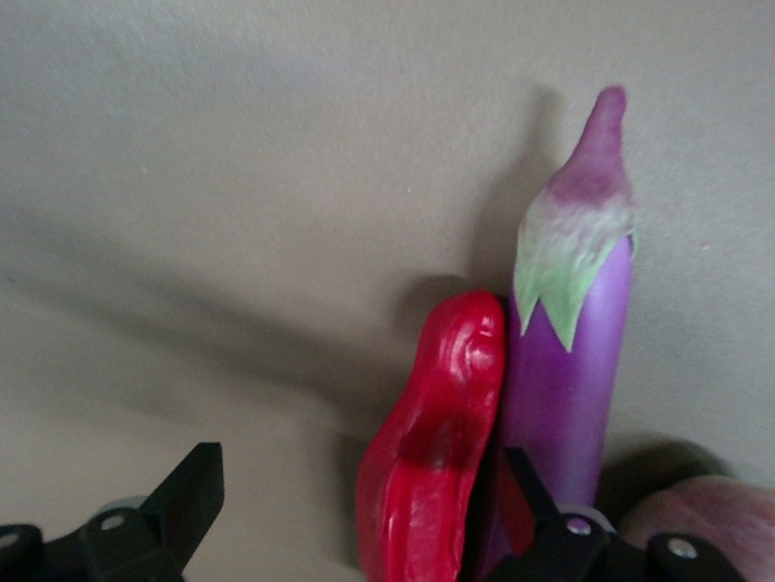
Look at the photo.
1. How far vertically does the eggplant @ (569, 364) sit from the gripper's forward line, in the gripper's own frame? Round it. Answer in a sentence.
Jog 5 cm up.
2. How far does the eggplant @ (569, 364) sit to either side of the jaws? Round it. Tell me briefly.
Maybe 6 cm right.
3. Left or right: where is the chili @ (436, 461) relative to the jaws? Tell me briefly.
right
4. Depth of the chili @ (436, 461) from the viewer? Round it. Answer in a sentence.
It's about 15 cm away.
